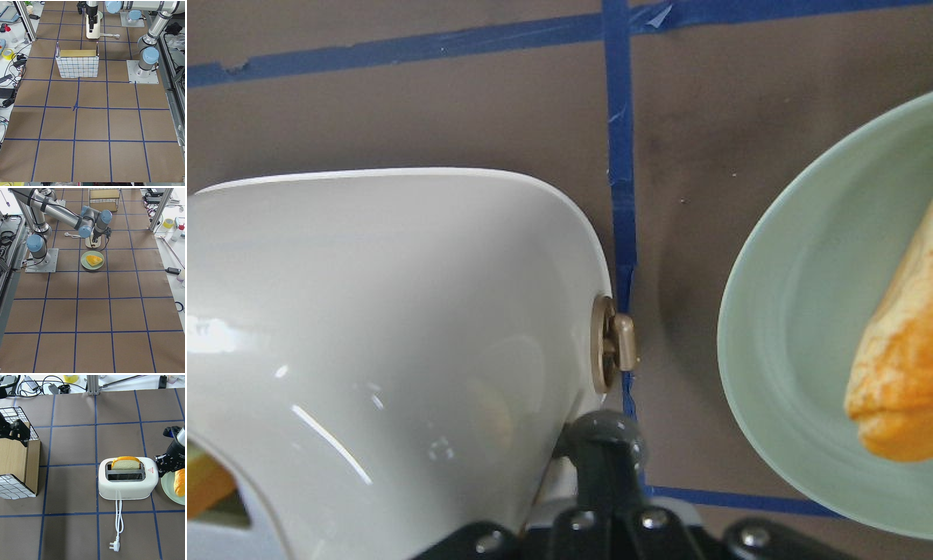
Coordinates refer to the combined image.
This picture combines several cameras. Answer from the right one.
the small knob at (617,345) distance from lens - 21.0 cm
range to point (666,147) - 22.4 cm
Euclidean point (417,29)–the small knob at (617,345) - 15.7 cm
closer to viewer point (417,29) vs point (885,34) - point (885,34)
point (815,300) → point (885,34) length - 10.4 cm
